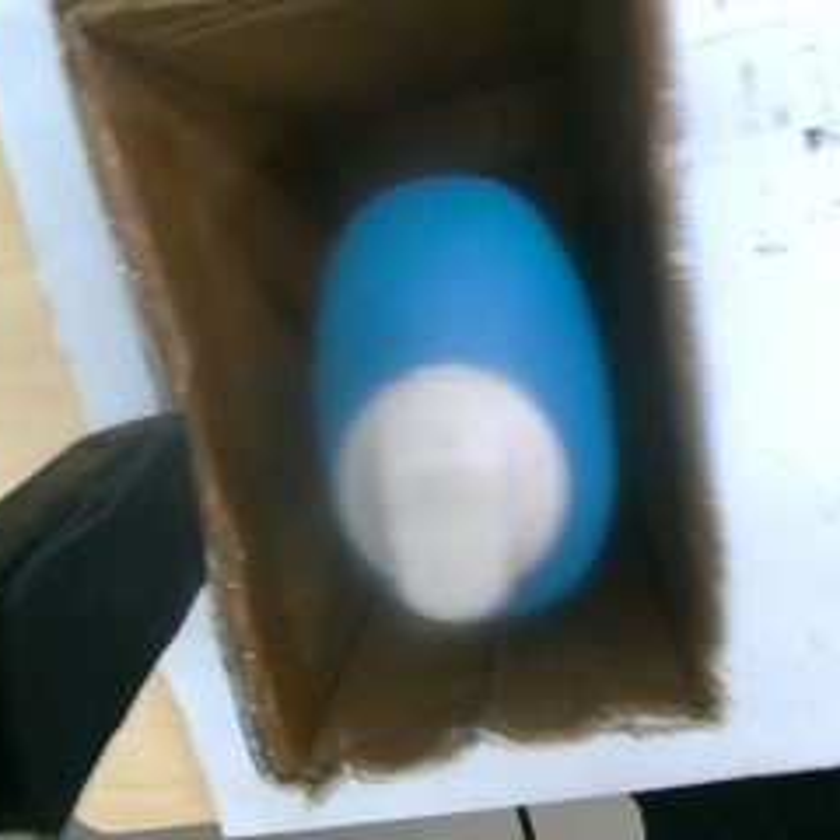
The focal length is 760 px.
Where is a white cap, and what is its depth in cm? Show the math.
Location: (453, 502)
Endpoints: (371, 403), (535, 566)
Size in pixels = √((535 − 371)² + (566 − 403)²) = 231 px
Physical size ≈ 4.0 cm
Depth = focal length × physical size ÷ size in pixels = 760 × 4.0 ÷ 231 = 13.2 cm
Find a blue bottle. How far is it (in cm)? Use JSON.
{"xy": [467, 316], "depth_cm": 13.1}
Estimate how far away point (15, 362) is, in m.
0.331
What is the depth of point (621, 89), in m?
0.143
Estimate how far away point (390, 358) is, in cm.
13.0
